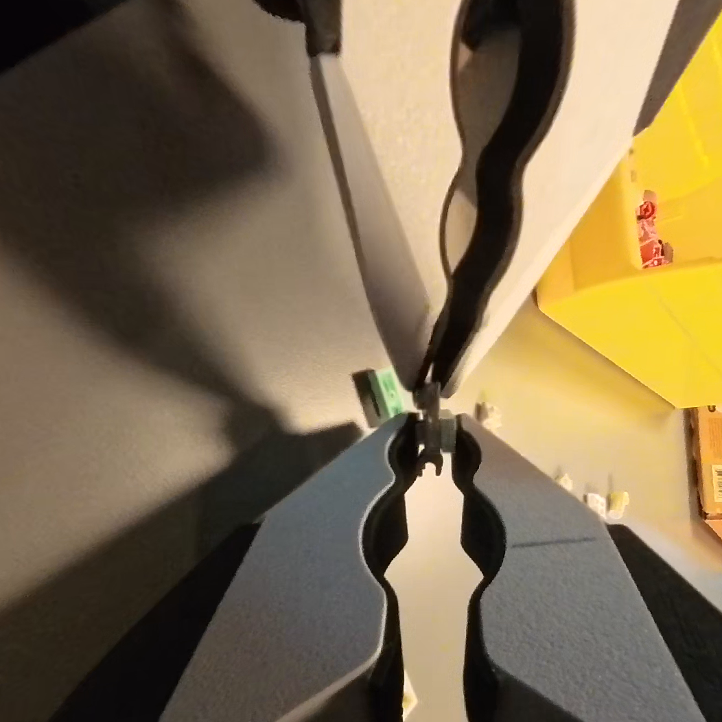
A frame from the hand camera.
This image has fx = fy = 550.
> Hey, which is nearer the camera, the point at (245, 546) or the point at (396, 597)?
the point at (245, 546)
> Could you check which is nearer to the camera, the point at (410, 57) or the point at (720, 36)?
the point at (410, 57)
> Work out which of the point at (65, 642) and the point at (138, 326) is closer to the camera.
the point at (65, 642)
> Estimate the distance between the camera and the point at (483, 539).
9.6 centimeters
